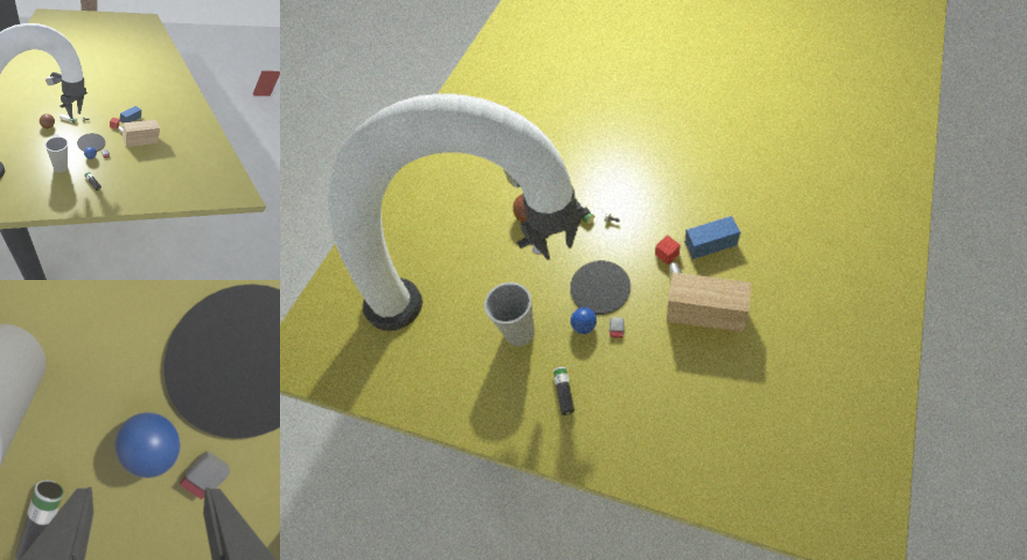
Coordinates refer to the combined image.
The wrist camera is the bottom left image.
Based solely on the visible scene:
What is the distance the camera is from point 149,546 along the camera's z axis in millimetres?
318

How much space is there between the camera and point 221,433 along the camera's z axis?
0.263 meters

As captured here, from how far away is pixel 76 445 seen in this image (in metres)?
0.277

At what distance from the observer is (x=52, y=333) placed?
0.792 ft

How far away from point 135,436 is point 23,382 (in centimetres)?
7.3

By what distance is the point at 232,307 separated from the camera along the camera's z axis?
8.86 inches

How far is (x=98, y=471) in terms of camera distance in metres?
0.287

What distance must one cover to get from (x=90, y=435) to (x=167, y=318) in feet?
0.326

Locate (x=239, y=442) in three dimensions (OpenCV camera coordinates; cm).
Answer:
(7.1, 1.6, 27.0)

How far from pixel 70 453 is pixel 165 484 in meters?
0.075

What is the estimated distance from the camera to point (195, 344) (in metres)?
0.236

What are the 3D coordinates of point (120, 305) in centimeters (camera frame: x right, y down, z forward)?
(-1.2, -7.1, 23.2)

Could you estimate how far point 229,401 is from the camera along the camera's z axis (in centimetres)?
25.2

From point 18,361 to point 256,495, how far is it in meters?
0.199
